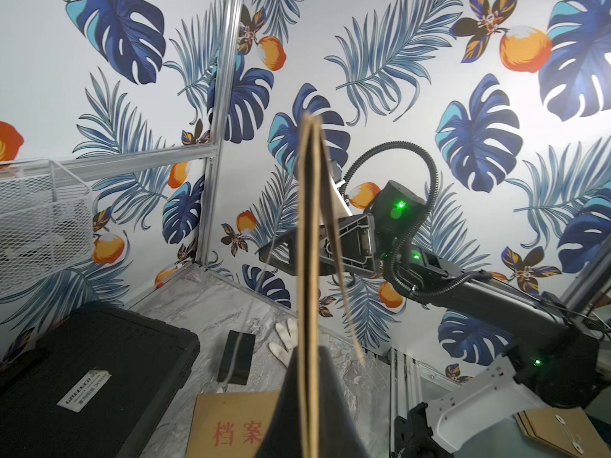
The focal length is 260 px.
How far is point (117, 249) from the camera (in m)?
0.636
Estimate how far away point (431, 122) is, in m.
0.614
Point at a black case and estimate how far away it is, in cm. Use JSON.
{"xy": [14, 422], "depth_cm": 38.8}
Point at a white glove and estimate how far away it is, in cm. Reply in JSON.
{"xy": [289, 334], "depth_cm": 76.6}
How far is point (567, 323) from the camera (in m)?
0.362
